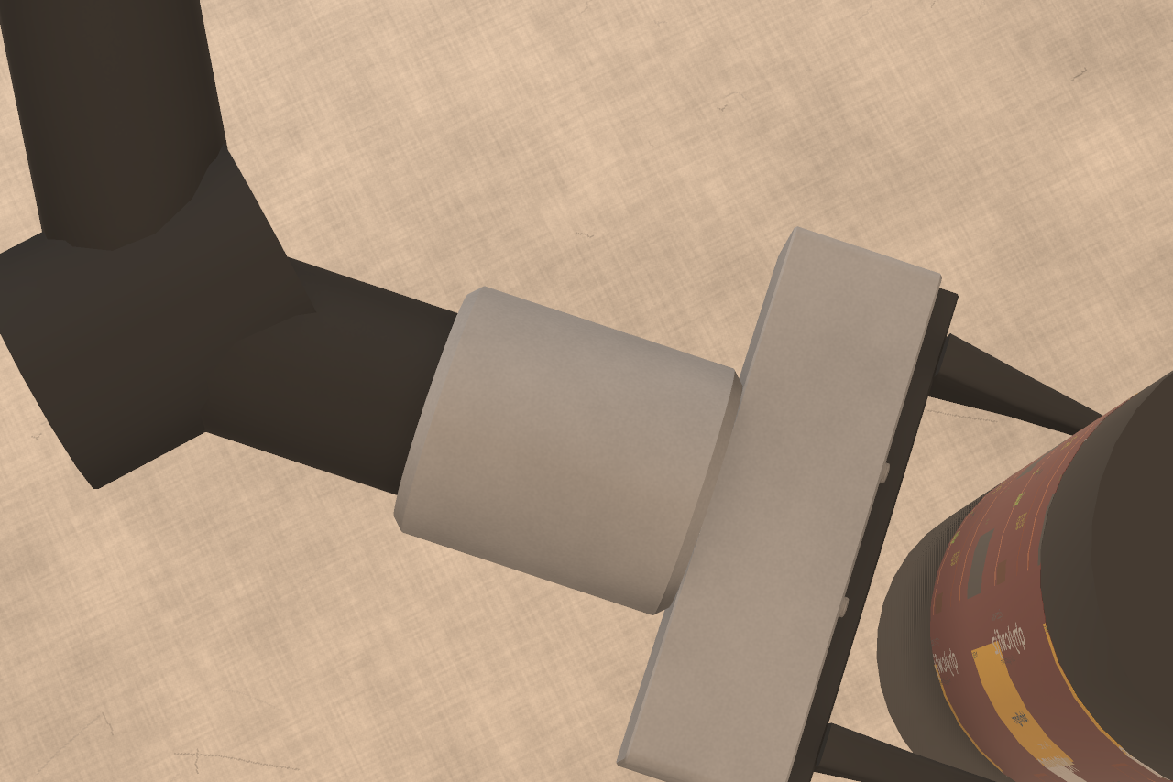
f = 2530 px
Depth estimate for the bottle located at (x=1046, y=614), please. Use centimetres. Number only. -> 49.8
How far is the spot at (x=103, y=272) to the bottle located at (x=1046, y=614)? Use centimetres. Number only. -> 23.4
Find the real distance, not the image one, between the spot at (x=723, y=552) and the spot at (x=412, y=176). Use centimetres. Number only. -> 38.0
